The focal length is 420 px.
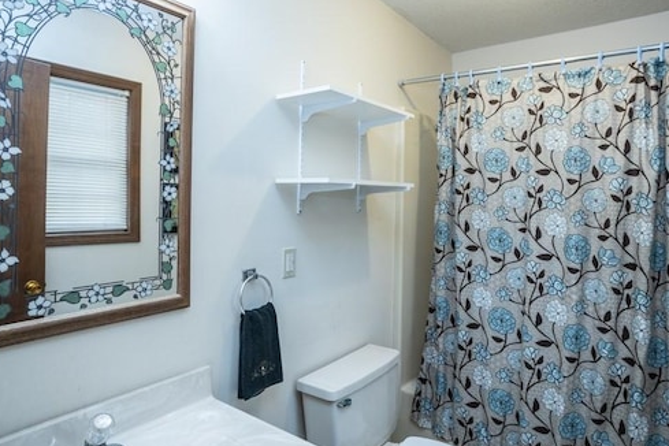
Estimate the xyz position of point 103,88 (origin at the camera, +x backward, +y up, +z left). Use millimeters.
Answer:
(-1086, 352, 600)

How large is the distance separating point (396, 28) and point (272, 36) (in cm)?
92

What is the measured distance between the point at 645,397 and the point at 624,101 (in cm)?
122

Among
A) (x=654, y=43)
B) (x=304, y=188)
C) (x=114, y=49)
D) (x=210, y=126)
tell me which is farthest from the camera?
(x=654, y=43)

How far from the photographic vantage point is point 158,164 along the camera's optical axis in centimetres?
119

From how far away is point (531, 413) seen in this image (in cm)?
190

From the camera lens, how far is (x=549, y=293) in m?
1.85

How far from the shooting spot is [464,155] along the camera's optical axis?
6.79ft

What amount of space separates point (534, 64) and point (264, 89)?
4.12 feet

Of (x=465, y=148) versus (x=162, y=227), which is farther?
(x=465, y=148)

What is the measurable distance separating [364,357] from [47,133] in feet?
4.79

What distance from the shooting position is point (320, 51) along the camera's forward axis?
1702mm

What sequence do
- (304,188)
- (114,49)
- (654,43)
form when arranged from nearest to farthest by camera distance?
1. (114,49)
2. (304,188)
3. (654,43)

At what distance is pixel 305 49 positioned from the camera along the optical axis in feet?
5.36

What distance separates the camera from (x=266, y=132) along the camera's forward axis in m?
1.50

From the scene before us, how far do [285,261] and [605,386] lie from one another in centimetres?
144

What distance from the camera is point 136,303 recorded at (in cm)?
117

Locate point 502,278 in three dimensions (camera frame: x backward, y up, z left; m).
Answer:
(-1.96, -0.26, -0.80)

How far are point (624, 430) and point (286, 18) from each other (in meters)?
2.15

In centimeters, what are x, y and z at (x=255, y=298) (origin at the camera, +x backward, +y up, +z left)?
(-151, -27, 28)

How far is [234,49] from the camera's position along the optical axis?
1.38m

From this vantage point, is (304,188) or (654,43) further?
(654,43)

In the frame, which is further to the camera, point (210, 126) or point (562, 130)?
point (562, 130)
